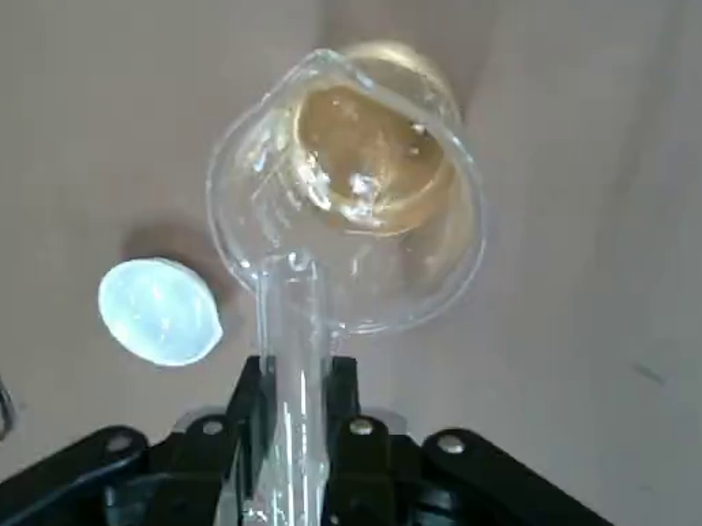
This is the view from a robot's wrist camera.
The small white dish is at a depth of 10.9 in.
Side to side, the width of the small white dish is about 2.6 in.
